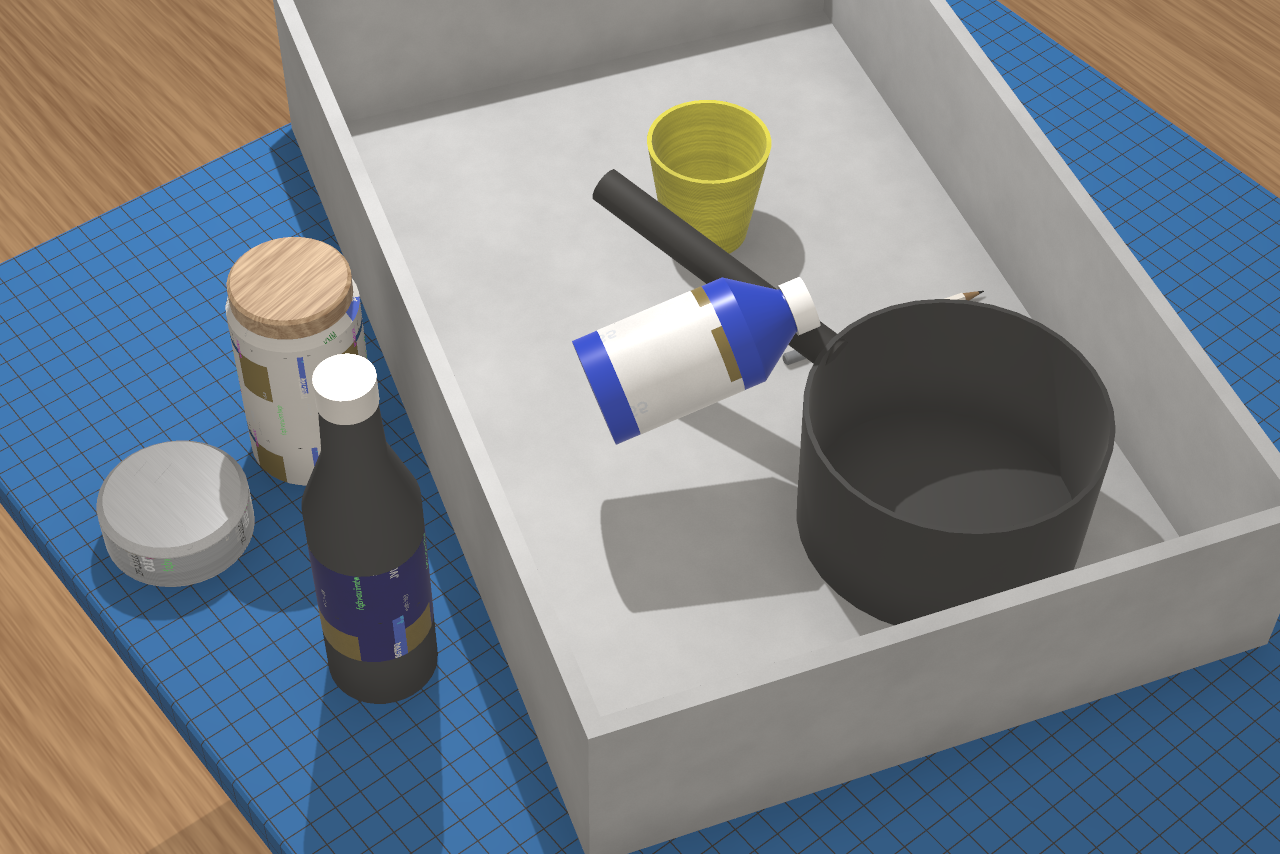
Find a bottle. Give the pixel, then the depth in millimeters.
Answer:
(367,543), 1058 millimeters

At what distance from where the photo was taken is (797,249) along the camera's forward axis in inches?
54.74

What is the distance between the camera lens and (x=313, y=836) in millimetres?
1111

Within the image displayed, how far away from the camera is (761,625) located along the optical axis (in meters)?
1.197

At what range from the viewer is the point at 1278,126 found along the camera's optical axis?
8.188 feet

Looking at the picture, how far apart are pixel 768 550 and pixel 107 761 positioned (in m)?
0.912

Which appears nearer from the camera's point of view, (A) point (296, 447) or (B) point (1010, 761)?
(B) point (1010, 761)

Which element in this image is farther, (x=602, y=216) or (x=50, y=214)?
(x=50, y=214)

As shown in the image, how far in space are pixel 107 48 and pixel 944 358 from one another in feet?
5.206

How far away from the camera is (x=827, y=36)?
153.1 centimetres

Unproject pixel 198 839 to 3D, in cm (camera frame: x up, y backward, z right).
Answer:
(-35.9, -187.2, -38.4)

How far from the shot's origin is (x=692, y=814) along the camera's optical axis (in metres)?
1.101

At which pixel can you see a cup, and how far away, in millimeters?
(710, 155), 1392 millimeters

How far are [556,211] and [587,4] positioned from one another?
15.8 centimetres

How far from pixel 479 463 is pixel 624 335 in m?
0.117

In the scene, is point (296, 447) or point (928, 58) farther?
point (928, 58)

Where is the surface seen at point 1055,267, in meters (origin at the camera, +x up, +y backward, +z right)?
(0.096, -1.302, 0.251)

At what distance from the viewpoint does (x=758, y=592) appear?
3.976 ft

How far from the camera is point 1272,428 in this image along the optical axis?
1.300m
